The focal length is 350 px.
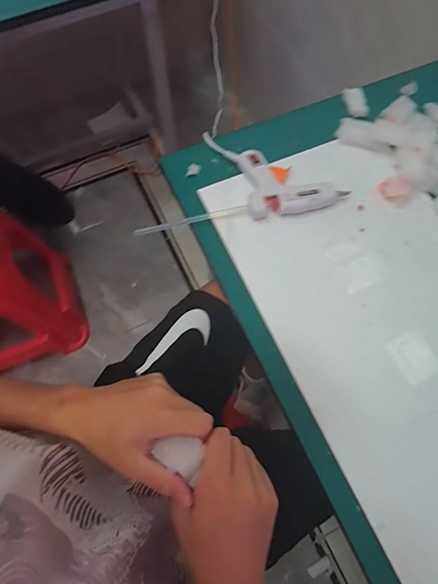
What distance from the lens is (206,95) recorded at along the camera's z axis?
1.740 meters

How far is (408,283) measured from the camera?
17.90 inches

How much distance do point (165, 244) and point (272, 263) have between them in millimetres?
907

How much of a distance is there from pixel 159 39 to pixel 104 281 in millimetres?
774

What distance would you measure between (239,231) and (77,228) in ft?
3.552

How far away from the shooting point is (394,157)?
520 millimetres

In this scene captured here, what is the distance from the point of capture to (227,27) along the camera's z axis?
1.434 metres

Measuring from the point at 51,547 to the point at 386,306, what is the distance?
1.352ft

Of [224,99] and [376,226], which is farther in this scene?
[224,99]

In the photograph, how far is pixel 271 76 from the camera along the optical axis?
1335 millimetres

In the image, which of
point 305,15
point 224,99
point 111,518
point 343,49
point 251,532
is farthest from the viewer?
point 224,99

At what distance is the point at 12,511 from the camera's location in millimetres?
219

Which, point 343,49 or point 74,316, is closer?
point 343,49

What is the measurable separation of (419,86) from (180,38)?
117.9 cm

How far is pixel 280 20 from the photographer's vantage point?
1186 mm

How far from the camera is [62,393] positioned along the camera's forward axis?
32.7cm

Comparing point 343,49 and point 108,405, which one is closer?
point 108,405

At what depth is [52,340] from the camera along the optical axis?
42.73 inches

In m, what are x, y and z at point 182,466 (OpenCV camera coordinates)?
(-0.030, 0.142, 0.287)

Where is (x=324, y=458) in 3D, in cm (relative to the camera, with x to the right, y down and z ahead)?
(11.6, 18.3, 38.9)

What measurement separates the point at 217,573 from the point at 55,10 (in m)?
0.938

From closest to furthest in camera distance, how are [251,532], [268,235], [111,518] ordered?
[251,532]
[111,518]
[268,235]

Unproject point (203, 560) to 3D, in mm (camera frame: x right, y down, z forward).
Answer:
(-12, 207, 272)
